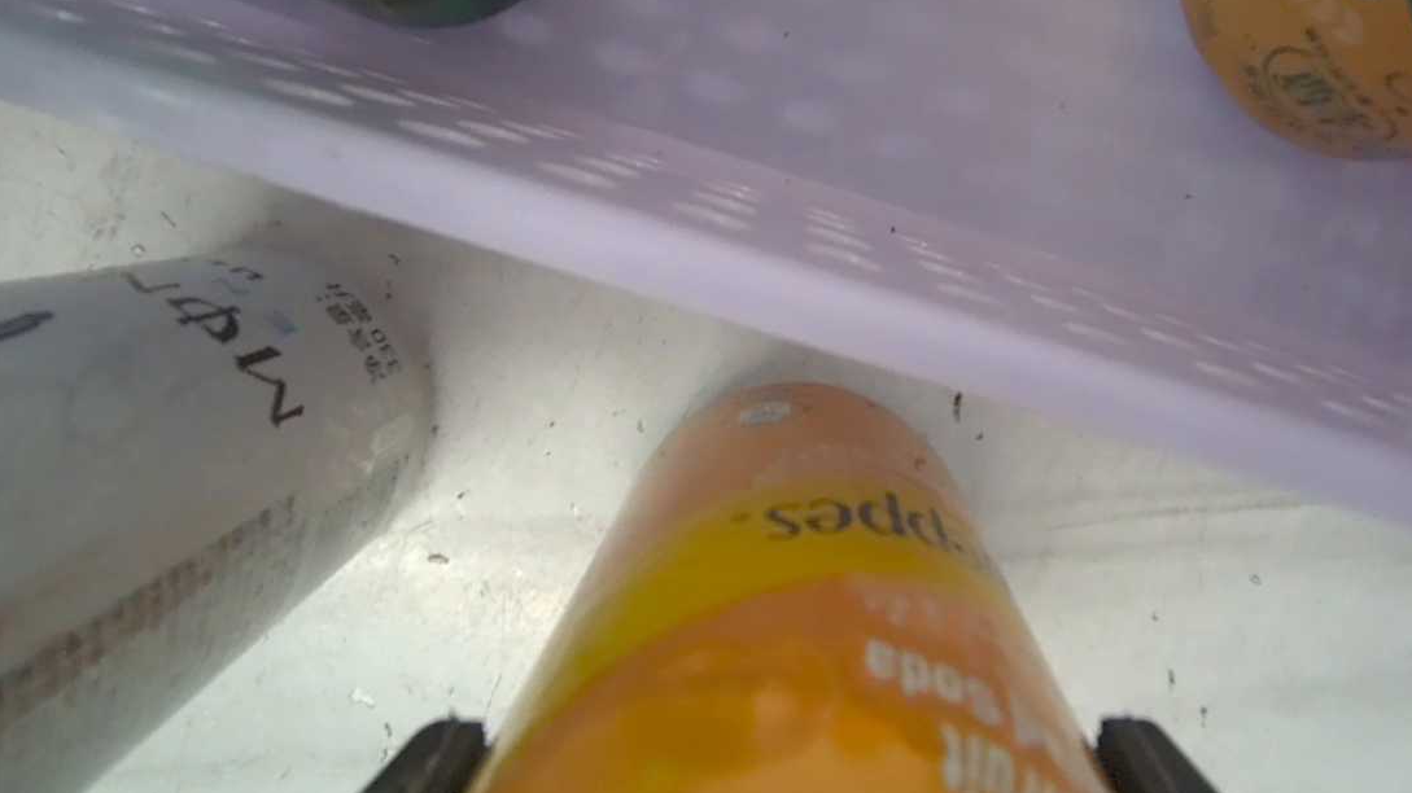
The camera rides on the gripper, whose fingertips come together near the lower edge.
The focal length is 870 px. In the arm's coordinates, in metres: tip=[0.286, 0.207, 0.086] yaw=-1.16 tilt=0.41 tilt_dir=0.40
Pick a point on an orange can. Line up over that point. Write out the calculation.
Orange can: pixel (791, 705)
Spot straight below the gripper: (796, 533)
Error right in the image ≈ -0.001 m
Error up in the image ≈ 0.021 m, after correcting for the viewing angle (in raw pixels, the point is below the landing spot)
Image right, in the arm's axes = (cos(yaw), sin(yaw)) = (cos(-1.16), sin(-1.16)) = (0.399, -0.917)
Image up, in the arm's axes = (-sin(yaw), cos(yaw)) = (0.917, 0.399)
Move = error right · image right + error up · image up = -0.001 · (0.399, -0.917) + 0.021 · (0.917, 0.399) = (0.019, 0.009) m
Target = tip + move = (0.286, 0.207) + (0.019, 0.009) = (0.305, 0.216) m
Distance to move = √(0.019² + 0.009²) = 0.021 m
Lined up before the move (within 0.02 m)? 0.021 ≥ 0.02, so no
